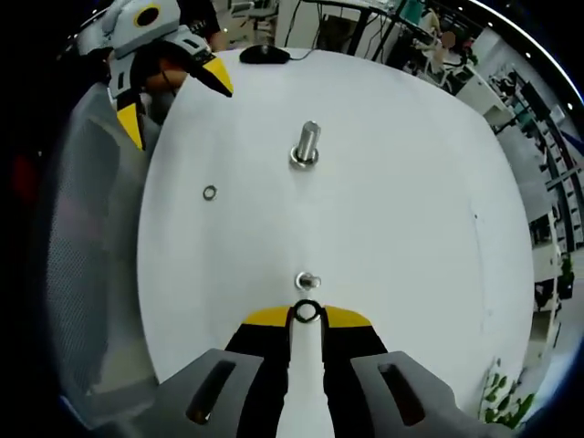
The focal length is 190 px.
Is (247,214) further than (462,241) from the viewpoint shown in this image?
No

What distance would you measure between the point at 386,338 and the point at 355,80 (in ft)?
1.554

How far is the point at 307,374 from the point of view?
173 millimetres

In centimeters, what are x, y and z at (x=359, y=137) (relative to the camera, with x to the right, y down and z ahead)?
(9.6, -13.4, 27.1)

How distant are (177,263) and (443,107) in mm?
725

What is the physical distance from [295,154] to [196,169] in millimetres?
129

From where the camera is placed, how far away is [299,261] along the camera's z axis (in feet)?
0.684

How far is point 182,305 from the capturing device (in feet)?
0.576

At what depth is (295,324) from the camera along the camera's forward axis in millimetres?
189

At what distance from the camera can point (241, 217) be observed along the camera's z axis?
21.3 cm

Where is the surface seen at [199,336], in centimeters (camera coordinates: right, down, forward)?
(-11.1, 12.6, 16.9)

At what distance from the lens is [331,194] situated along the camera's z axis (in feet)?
0.773

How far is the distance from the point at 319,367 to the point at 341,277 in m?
0.111

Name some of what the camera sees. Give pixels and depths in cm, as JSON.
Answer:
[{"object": "small washer", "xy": [307, 311], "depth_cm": 19.3}]

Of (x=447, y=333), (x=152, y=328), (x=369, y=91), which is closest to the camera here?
(x=152, y=328)

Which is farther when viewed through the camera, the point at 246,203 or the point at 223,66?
the point at 246,203

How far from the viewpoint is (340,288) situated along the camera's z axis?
206 mm

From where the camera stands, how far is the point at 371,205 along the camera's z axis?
0.240 metres
